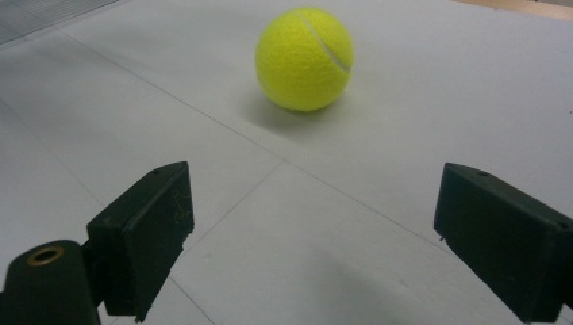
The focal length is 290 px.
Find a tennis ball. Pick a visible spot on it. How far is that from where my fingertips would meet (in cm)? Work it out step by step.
Where the fingertips would meet: pixel (309, 179), depth ~ 11.2 cm
Tennis ball: pixel (304, 53), depth ~ 17.3 cm
Ahead = object depth - fingertip depth = 17.3 - 11.2 = 6.1 cm
Right of the fingertips ~ 0.2 cm
Down from the fingertips ~ -7.0 cm
Total distance = sqrt(ahead**2 + right**2 + down**2) = sqrt(6.1**2 + 0.2**2 + (-7.0)**2) = 9.3 cm
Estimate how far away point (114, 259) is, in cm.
6.1
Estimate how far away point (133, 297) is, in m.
0.063
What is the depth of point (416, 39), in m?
0.279
